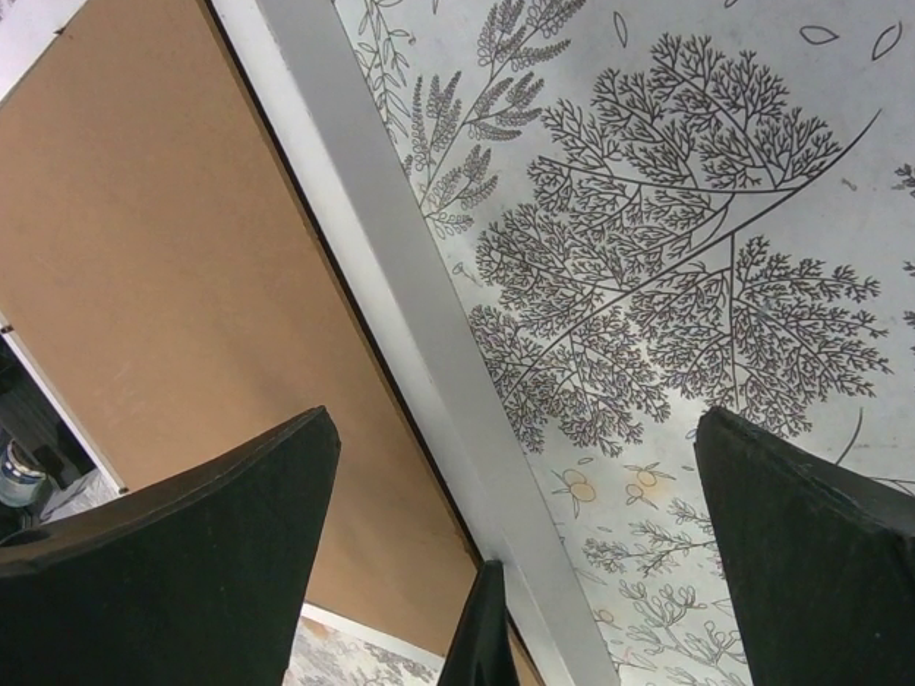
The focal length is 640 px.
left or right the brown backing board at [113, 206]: left
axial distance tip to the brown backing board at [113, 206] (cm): 13.2
